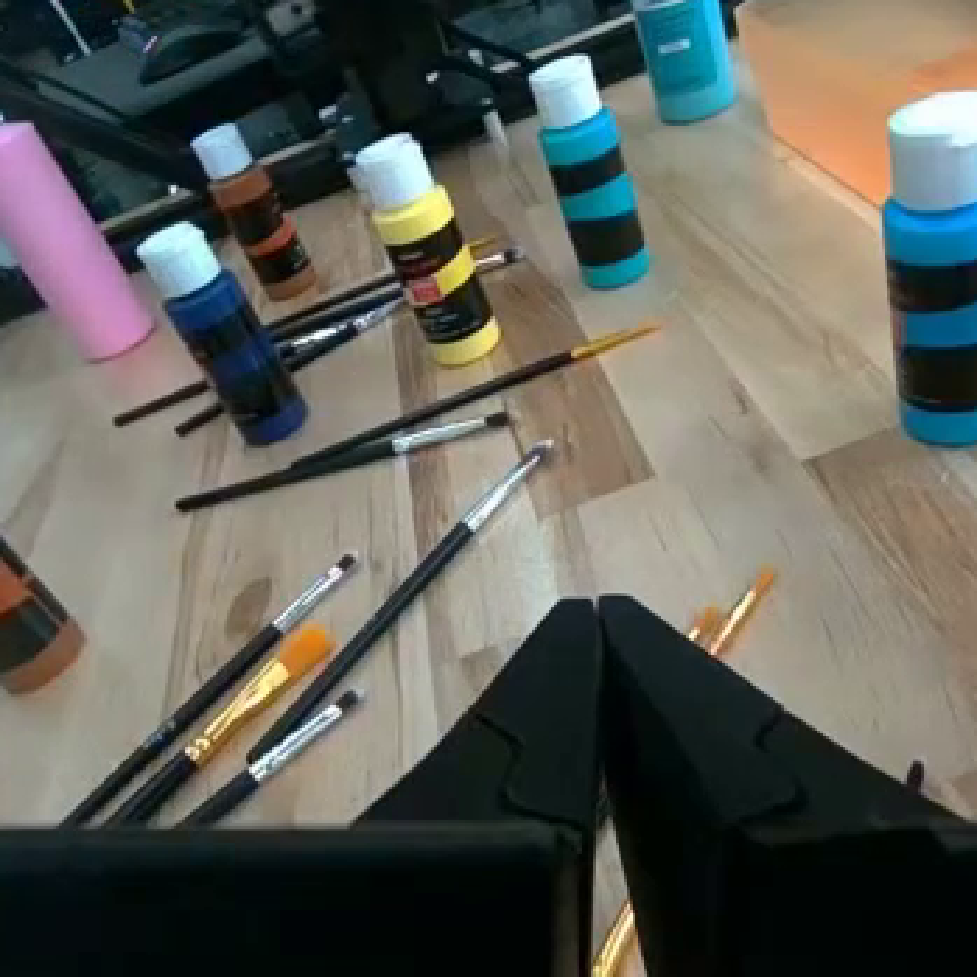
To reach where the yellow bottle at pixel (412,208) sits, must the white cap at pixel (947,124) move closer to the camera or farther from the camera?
farther
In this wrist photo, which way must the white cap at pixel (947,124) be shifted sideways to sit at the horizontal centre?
left
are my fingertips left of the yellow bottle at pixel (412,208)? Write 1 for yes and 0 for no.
0
